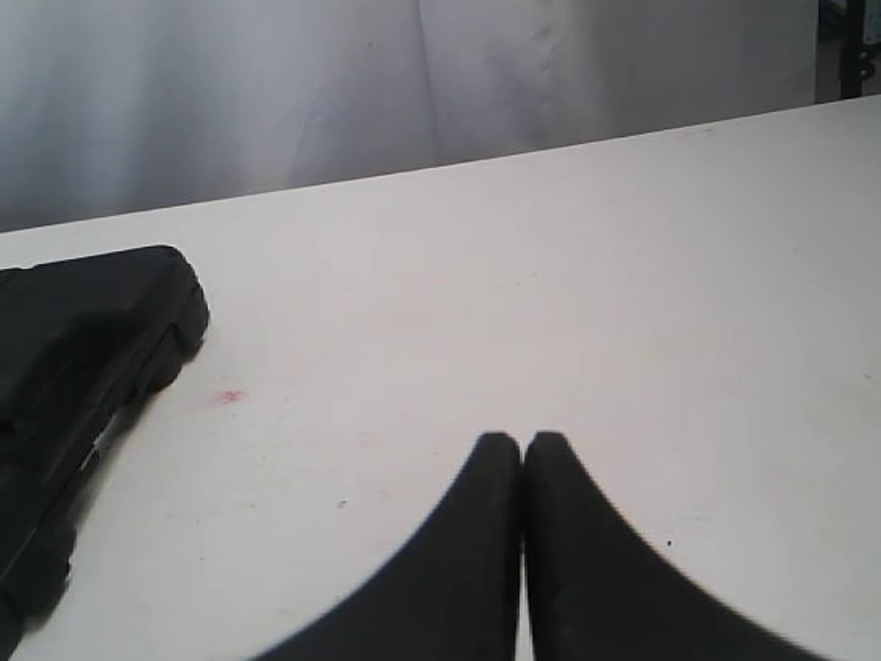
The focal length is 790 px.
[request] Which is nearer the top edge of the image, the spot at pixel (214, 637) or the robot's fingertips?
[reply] The robot's fingertips are closer to the top edge than the spot at pixel (214, 637).
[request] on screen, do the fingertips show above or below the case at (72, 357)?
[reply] The fingertips appear below the case at (72, 357) in the photo.
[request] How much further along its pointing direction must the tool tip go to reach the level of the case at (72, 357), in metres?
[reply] Roughly 0.310 metres.
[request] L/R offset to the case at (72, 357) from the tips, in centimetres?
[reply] About 24.3 centimetres to the left.
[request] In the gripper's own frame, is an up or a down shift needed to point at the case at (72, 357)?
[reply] Move down.
